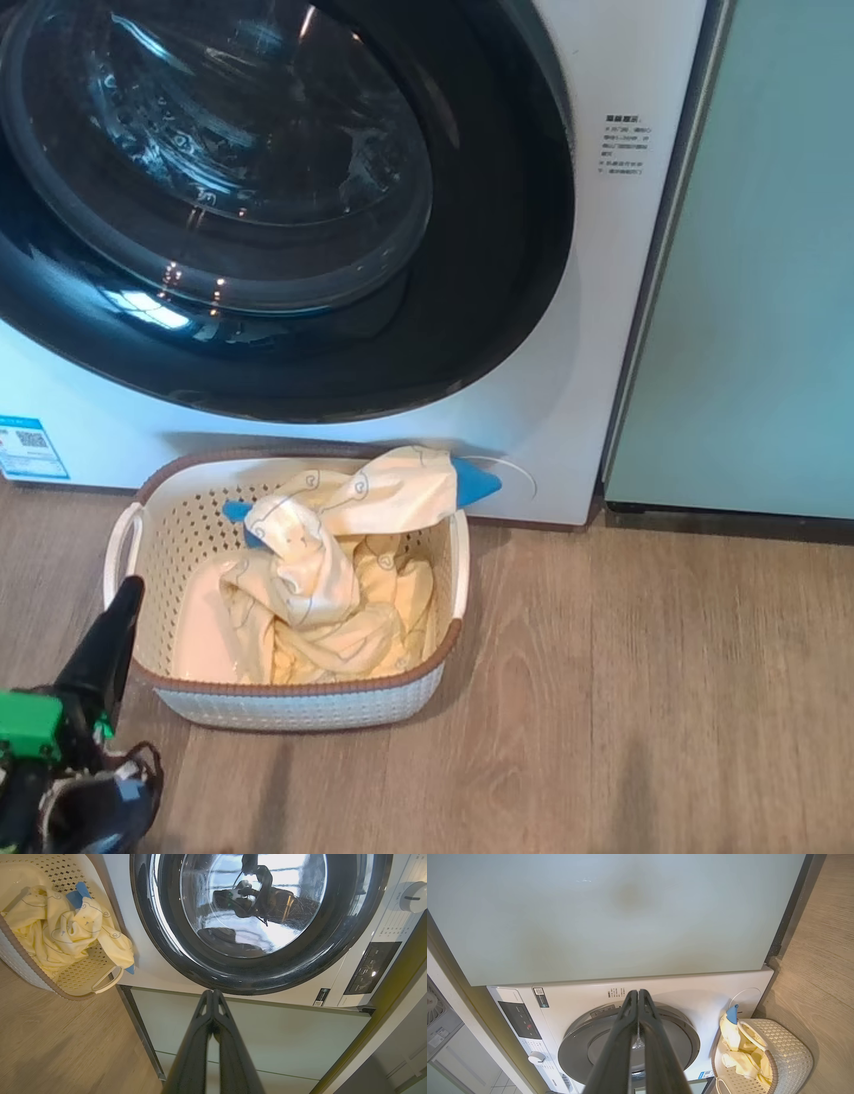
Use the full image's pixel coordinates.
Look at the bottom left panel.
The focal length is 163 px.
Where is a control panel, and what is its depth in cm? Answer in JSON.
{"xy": [370, 968], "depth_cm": 37.2}
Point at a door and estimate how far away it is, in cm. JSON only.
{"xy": [253, 921], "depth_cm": 38.2}
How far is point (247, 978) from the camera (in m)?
0.418
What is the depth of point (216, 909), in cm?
38.7
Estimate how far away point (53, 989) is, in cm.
29.6
